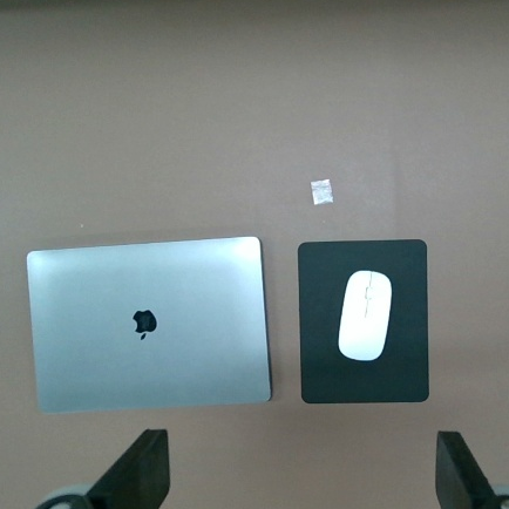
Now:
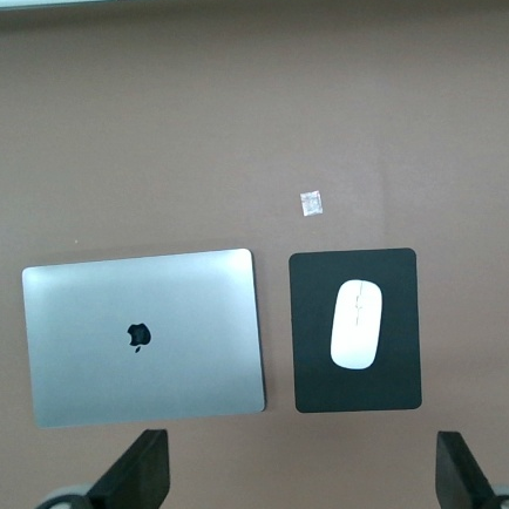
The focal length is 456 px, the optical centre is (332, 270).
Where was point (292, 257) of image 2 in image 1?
[301, 246]
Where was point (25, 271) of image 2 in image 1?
[29, 255]
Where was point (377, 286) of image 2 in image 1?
[386, 277]
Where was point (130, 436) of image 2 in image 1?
[134, 424]
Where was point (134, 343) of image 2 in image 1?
[139, 329]
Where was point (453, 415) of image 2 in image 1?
[459, 409]
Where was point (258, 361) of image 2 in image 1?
[265, 351]
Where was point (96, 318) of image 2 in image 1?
[102, 304]
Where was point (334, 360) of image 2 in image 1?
[342, 351]
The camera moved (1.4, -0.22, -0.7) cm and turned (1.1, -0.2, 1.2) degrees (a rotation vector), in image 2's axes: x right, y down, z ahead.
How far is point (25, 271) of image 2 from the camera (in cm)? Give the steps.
In image 1: (29, 255)
Lens distortion: small
With the camera's turn undone = (29, 255) rotated by (-1.1, 0.2, -1.2) degrees = (31, 270)
Shift in x = 31 − 25 = 6 px, too small to triangulate
Estimated depth ≈ 58.7 cm
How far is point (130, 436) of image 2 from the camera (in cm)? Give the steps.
In image 1: (134, 424)
Lens distortion: small
With the camera's turn undone = (134, 424) rotated by (-1.1, 0.2, -1.2) degrees = (138, 438)
Shift in x = 138 − 130 = 8 px, too small to triangulate
Estimated depth ≈ 59.5 cm
